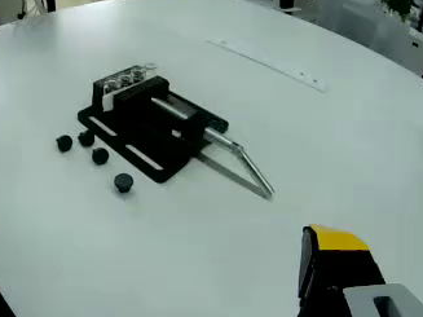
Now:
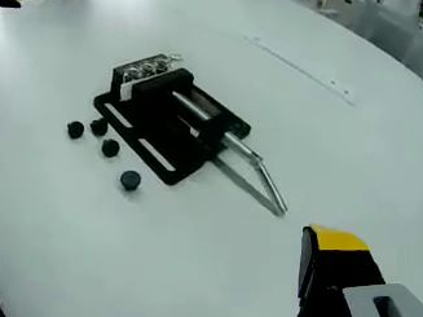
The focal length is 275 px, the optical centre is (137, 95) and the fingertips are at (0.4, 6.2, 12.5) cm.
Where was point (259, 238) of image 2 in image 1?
[251, 223]
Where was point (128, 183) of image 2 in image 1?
[121, 184]
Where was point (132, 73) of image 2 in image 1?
[111, 84]
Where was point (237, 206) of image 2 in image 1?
[225, 195]
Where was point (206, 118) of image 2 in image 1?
[185, 117]
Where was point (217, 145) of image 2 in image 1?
[200, 141]
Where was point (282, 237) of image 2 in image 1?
[273, 217]
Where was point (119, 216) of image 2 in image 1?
[113, 218]
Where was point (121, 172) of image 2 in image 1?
[114, 176]
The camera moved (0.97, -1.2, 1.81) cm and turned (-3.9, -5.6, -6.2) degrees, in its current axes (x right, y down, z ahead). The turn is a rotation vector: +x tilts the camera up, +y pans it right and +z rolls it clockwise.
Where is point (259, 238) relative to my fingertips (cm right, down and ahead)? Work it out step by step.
In image 1: (251, 223)
Lens distortion: too large to triangulate
Estimated depth ≈ 20.7 cm
Right of the camera ≈ 11.1 cm
Down from the camera ≈ 12.9 cm
Offset = (right, down, depth) - fingertips = (11.1, 12.9, 20.7) - (0.4, 6.2, 12.5) = (10.7, 6.7, 8.2) cm
Between the fingers? no
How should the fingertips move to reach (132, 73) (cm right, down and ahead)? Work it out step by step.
In image 1: (111, 84)
Lens distortion: small
Without the rotation = (111, 84) rotated by (3.9, 5.6, 6.2) degrees = (140, 64)
Disparity in y = 64 - 73 = -9 px, too small to triangulate
Estimated depth ≈ 31.1 cm
Right of the camera = (x - centre x) * depth / focal length = (132 - 137) * 31.1 / 275 = -0.6 cm
Down from the camera = (y - centre y) * depth / focal length = (73 - 95) * 31.1 / 275 = -2.5 cm
Offset = (right, down, depth) - fingertips = (-0.6, -2.5, 31.1) - (0.4, 6.2, 12.5) = (-1.0, -8.7, 18.6) cm
Between the fingers? no
